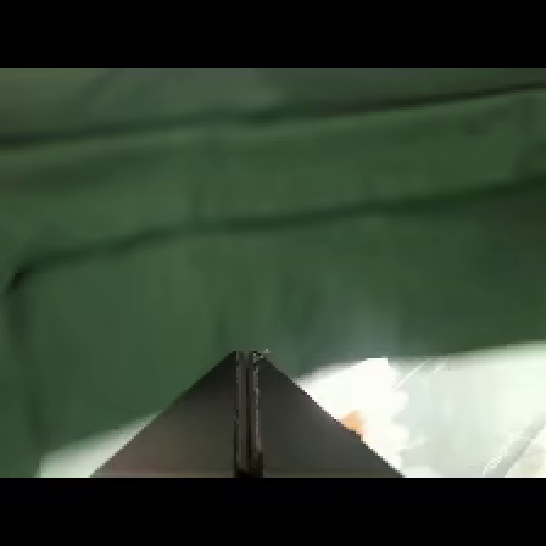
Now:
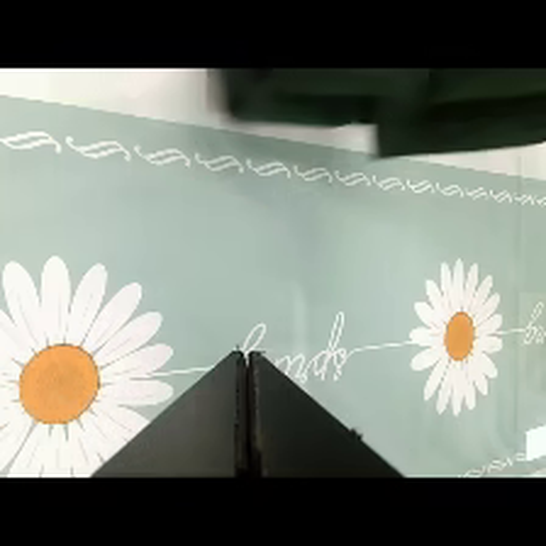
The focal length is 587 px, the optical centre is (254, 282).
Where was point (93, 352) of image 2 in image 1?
out of view
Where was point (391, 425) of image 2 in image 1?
out of view
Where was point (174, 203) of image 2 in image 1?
out of view
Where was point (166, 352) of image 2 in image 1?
out of view
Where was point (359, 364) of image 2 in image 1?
out of view
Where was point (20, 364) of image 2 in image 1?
out of view
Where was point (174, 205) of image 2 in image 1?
out of view
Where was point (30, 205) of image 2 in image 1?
out of view
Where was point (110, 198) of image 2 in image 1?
out of view
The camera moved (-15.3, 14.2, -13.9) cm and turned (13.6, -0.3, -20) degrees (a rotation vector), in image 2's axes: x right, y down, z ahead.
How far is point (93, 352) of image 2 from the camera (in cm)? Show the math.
Same point in image 1: out of view, so can't triangulate
Depth ≈ 28.6 cm
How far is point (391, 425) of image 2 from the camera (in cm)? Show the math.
Same point in image 1: out of view, so can't triangulate
Depth ≈ 41.3 cm
